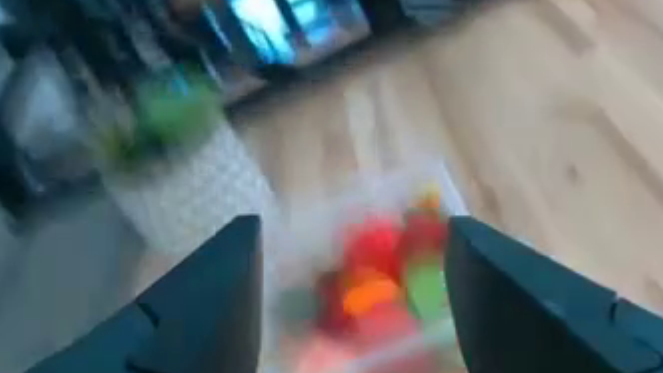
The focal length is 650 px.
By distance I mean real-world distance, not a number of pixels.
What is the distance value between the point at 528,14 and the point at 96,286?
1.844ft

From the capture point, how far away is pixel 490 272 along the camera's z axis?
8.9cm

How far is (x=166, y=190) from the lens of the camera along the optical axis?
583mm

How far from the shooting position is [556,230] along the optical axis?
0.47 meters

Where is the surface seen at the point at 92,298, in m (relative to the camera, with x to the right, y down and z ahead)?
(-0.253, 0.117, 0.688)

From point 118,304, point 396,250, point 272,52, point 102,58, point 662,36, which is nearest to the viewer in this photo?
point 396,250

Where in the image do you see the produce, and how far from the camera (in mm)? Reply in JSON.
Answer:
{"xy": [372, 284], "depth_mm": 431}

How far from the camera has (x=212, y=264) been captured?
3.35 inches

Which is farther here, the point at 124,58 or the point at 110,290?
the point at 124,58

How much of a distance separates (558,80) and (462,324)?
21.65 inches

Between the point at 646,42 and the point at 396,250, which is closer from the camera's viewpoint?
the point at 396,250

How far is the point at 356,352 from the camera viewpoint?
1.309ft

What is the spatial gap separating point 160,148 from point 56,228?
0.37 metres

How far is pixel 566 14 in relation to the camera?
0.69 m

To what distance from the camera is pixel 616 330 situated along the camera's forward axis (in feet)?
0.23

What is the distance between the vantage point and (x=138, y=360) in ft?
0.20

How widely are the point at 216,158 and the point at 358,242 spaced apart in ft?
0.59

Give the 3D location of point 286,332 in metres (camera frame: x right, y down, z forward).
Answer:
(-0.033, 0.104, 0.475)
